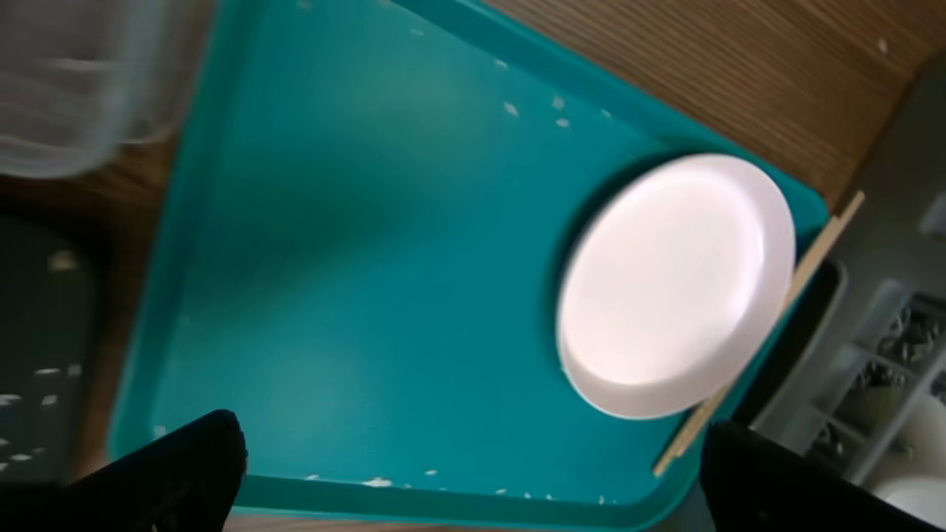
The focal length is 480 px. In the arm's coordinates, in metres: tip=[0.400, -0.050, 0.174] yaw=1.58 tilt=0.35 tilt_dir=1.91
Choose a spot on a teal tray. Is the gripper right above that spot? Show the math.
Teal tray: at (392, 183)
Going straight down, the gripper lands at: (364, 222)
Error right in the image ~ 0.015 m
Error up in the image ~ 0.020 m
Image right, in the arm's axes = (cos(yaw), sin(yaw)) = (cos(1.58), sin(1.58)) = (-0.009, 1.000)
Image up, in the arm's axes = (-sin(yaw), cos(yaw)) = (-1.000, -0.009)
Move = error right * image right + error up * image up = 0.015 * (-0.009, 1.000) + 0.020 * (-1.000, -0.009) = (-0.020, 0.015) m
New position = tip + move = (0.400, -0.050) + (-0.020, 0.015) = (0.380, -0.035) m
Length of the move = sqrt((-0.020)**2 + 0.015**2) = 0.025 m
Lined up (within 0.02 m)? 0.025 >= 0.02, so no
